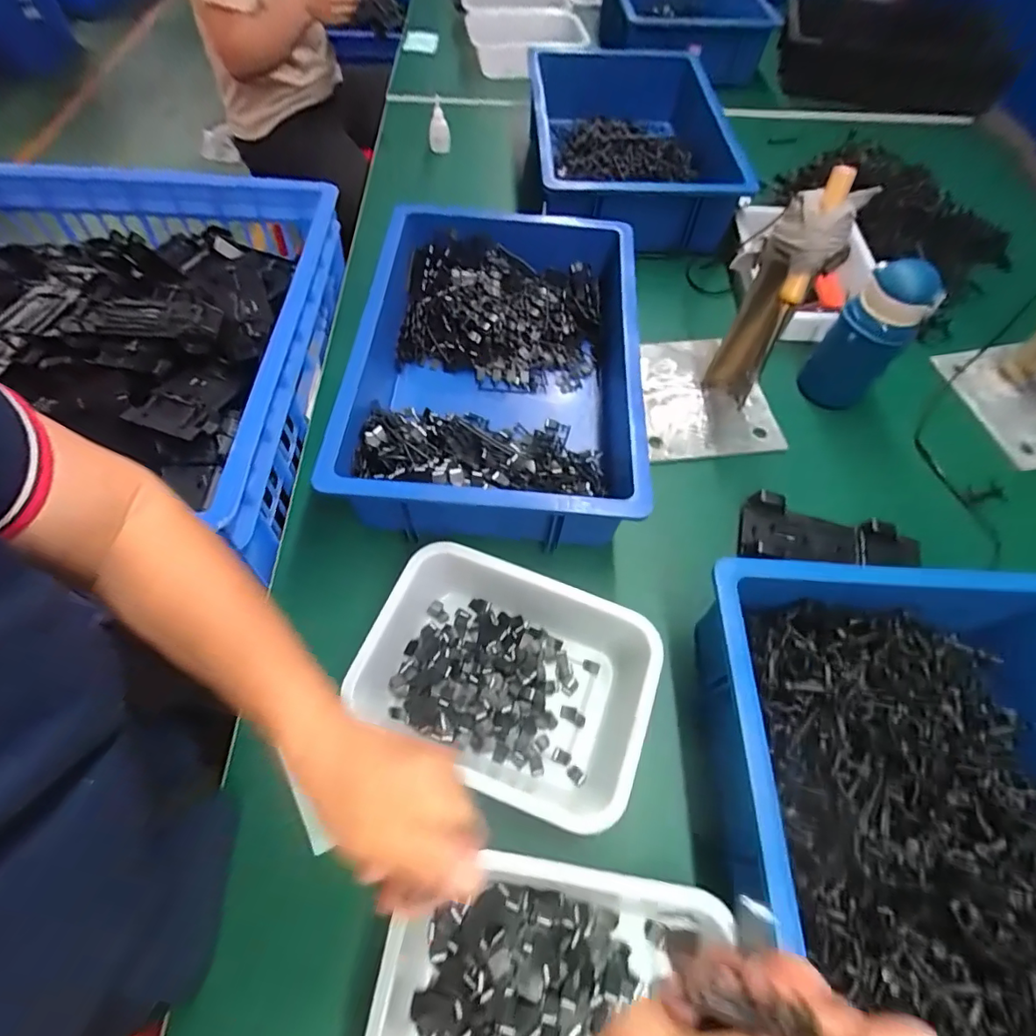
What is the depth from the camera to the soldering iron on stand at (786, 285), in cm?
57.2
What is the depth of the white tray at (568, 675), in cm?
47.4
